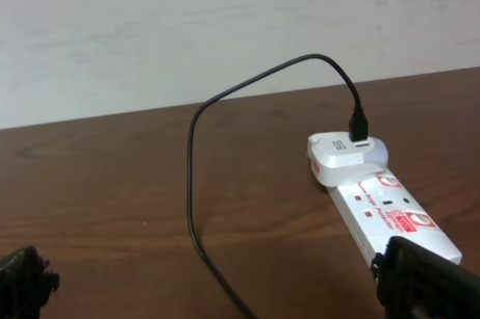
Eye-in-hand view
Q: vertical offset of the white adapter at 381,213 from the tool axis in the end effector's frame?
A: 3.9 inches down
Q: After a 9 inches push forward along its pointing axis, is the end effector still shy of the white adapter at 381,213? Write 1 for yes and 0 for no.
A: 0
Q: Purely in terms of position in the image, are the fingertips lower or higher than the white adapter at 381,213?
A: lower
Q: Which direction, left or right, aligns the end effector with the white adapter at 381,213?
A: right
